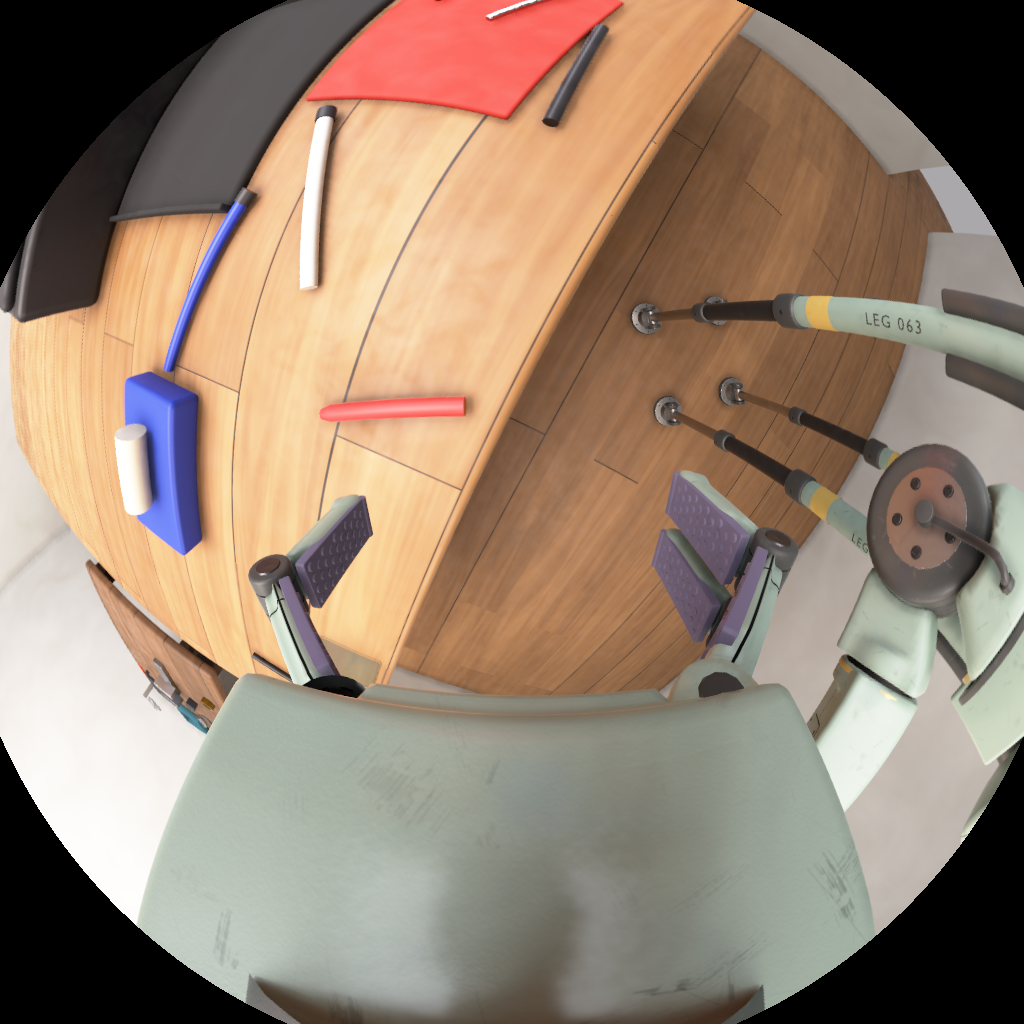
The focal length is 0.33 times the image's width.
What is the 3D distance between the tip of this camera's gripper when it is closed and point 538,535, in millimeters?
1065

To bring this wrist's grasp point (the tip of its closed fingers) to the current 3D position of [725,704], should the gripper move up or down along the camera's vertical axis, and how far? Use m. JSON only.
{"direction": "down", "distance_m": 0.023}

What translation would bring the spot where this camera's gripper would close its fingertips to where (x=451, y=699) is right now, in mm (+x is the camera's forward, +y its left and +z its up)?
(-89, 10, -24)

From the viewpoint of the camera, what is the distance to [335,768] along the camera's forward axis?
26 mm

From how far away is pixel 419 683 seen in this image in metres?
1.579

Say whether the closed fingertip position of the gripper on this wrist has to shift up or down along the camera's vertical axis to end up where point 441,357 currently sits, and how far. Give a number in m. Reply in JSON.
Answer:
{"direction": "up", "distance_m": 0.124}

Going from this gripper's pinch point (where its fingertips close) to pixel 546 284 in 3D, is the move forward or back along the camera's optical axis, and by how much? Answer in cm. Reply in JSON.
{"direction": "forward", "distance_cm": 8.4}

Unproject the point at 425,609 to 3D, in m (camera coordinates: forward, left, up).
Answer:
(1.381, 0.373, -0.421)

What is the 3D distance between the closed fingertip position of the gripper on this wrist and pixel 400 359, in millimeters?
192

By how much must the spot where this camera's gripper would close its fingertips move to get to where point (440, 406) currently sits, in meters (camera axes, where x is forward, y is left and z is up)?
(0.117, 0.057, 0.083)

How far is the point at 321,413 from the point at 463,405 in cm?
12.7

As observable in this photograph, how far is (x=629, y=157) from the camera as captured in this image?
15.1 cm

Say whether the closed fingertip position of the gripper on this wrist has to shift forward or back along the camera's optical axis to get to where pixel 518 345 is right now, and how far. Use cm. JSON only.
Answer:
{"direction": "forward", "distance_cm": 10.8}

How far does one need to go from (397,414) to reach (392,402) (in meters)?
0.011

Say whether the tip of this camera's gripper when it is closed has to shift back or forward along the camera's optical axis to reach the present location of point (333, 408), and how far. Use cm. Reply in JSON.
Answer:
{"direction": "forward", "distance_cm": 11.8}

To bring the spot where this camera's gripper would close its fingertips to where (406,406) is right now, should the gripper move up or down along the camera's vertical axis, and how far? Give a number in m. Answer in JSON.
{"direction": "up", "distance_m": 0.085}

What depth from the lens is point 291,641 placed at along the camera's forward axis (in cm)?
6.1

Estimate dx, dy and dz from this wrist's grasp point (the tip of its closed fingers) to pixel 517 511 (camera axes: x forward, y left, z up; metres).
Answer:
(1.015, -0.017, 0.004)

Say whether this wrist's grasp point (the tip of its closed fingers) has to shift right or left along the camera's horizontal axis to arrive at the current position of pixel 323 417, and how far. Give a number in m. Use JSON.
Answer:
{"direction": "left", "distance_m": 0.164}
